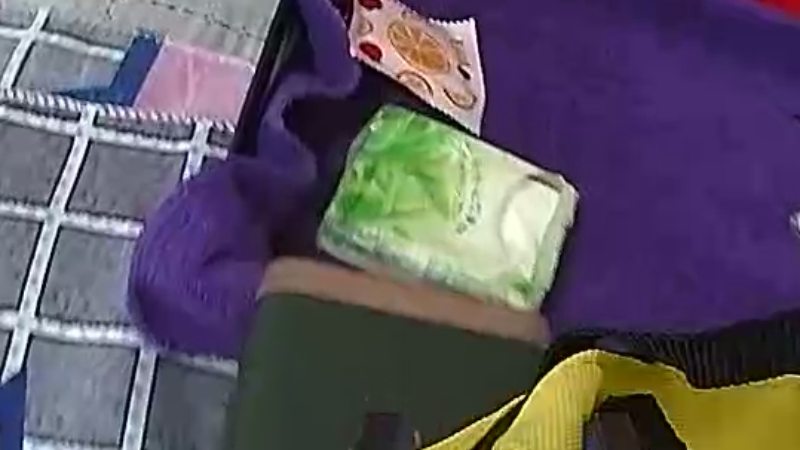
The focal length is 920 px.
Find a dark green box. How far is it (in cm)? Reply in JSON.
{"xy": [316, 412], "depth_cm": 20.8}
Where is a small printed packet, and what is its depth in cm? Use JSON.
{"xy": [420, 55], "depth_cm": 34.7}
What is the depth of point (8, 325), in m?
0.252
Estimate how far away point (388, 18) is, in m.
0.350
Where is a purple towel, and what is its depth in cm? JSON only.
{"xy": [658, 100], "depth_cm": 39.8}
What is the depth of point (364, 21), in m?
0.341
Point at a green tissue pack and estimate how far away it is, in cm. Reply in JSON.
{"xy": [450, 204], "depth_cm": 29.8}
